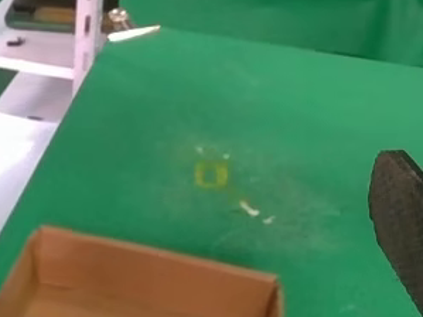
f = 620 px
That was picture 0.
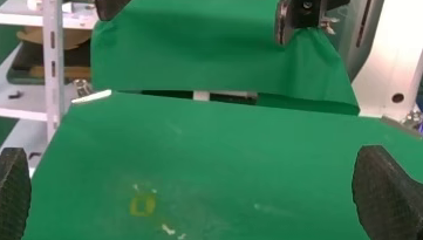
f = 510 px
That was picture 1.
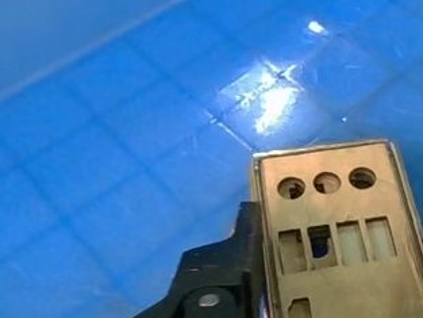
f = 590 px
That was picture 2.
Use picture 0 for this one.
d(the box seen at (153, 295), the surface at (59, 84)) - 6 feet
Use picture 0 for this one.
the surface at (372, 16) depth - 4 feet
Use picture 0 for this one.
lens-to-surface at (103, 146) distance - 2 feet
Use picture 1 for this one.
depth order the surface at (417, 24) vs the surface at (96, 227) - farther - the surface at (417, 24)
